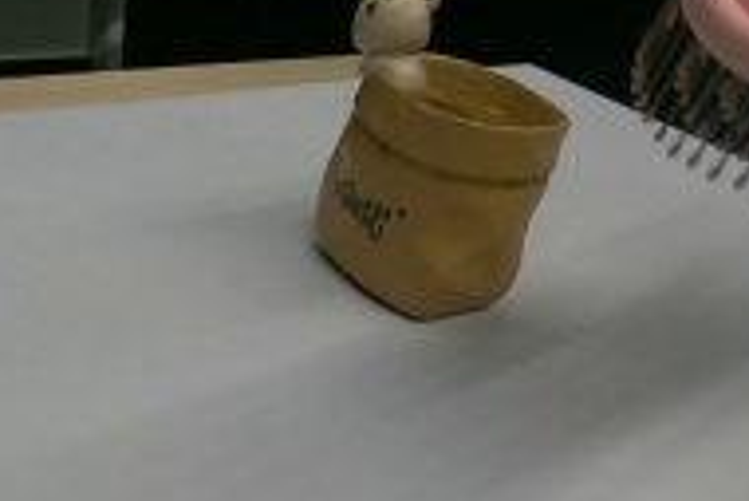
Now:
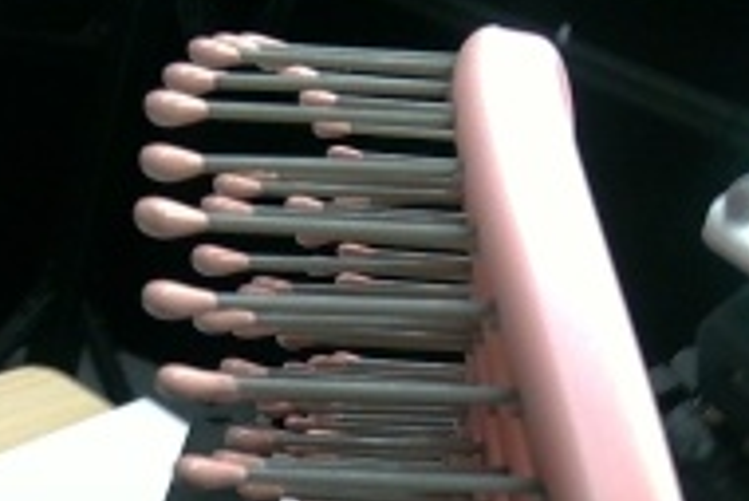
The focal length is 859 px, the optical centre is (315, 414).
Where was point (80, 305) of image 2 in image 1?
hidden
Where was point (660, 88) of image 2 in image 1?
out of view
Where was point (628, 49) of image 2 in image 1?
out of view
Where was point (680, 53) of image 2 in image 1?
out of view
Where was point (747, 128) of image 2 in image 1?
out of view
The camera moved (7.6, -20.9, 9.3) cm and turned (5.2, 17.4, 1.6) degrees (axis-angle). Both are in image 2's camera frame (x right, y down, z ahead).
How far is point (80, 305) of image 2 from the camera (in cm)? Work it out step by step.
In image 1: hidden, so can't triangulate
Depth by eye ≈ 154.2 cm
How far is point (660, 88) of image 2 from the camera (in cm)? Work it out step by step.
In image 1: out of view, so can't triangulate
Depth by eye ≈ 111.1 cm
